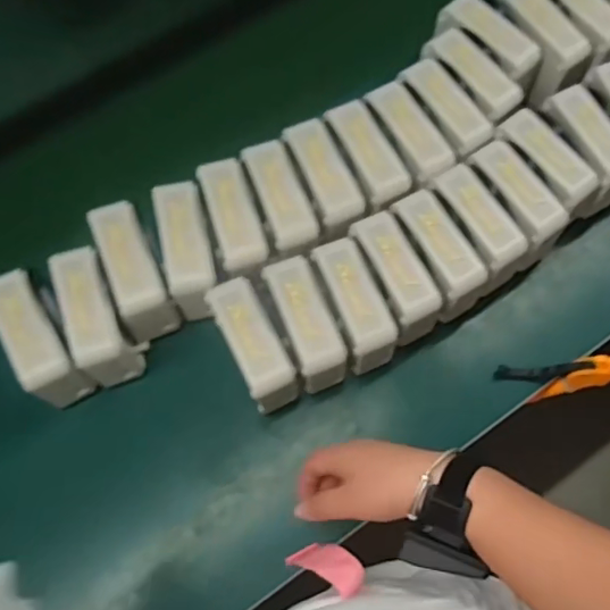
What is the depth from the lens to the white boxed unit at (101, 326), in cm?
67.1
